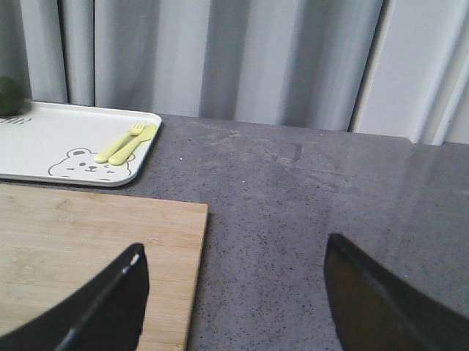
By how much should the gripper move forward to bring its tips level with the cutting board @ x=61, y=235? 23.8 centimeters
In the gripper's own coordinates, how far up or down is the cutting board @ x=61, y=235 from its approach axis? 13.4 centimeters down
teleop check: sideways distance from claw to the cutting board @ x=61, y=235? 18.7 centimeters to the left
